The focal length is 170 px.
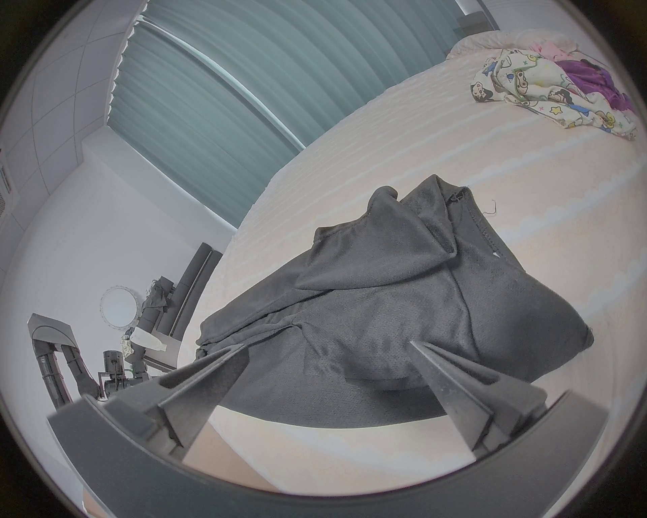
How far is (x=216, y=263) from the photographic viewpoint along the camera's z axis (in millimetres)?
2011

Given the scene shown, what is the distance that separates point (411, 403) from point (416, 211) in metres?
0.160

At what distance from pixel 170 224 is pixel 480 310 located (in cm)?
263.5

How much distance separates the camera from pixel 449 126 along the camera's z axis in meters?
0.211

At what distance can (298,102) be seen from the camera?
1.108 meters

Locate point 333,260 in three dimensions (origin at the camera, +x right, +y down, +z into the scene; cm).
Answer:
(1.2, 0.1, 20.5)

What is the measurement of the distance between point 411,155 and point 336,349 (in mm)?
297

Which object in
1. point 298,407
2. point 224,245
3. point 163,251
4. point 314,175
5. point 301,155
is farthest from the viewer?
point 224,245

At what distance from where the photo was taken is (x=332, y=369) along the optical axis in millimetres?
130

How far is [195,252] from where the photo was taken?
76.08 inches

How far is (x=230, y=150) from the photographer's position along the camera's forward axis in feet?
4.890

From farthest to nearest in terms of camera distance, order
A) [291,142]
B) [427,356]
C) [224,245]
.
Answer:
[224,245] > [291,142] > [427,356]

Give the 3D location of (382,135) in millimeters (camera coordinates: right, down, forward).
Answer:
(146, -302, 360)

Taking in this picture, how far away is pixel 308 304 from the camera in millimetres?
201

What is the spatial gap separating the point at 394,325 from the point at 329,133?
1133mm

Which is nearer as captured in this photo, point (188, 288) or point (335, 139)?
point (335, 139)

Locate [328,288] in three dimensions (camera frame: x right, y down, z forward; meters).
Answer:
(0.006, 0.031, 0.186)

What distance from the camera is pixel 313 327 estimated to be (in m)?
0.171

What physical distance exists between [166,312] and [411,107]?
237.8 centimetres

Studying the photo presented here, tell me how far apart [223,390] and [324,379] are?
0.092 metres

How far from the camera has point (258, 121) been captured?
1259 millimetres

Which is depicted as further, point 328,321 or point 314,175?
point 314,175
